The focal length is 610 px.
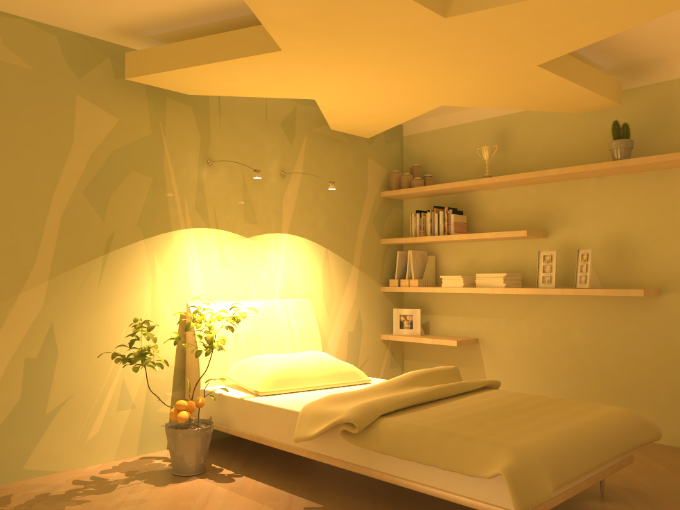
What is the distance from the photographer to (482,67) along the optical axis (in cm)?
325

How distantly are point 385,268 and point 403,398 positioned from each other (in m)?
2.44

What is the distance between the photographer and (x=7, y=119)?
314cm

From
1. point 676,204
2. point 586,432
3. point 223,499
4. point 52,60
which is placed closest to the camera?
point 586,432

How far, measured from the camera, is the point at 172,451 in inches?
127

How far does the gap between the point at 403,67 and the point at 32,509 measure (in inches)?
109

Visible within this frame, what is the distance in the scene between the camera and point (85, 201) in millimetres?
3415

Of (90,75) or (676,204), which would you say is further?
(676,204)

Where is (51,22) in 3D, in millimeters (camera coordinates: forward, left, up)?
(3274, 1538, 1240)

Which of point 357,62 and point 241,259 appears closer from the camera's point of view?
point 357,62

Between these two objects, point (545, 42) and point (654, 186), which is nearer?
point (545, 42)

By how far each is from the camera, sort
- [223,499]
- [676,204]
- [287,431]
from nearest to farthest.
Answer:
[223,499], [287,431], [676,204]

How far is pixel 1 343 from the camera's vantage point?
309 centimetres

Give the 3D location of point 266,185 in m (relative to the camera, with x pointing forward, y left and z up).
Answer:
(4.32, 0.52, 0.49)

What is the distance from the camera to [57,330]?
10.8 ft

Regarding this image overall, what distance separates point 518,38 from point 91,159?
2347mm

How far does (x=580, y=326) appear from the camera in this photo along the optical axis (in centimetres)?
426

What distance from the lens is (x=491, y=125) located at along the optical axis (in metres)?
4.81

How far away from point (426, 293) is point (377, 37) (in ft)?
9.04

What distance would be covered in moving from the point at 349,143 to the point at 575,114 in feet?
5.56

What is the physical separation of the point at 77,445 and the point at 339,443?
5.03 feet

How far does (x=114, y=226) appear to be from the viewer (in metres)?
3.53

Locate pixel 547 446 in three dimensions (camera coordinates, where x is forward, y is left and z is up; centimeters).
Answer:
(228, -77, -71)
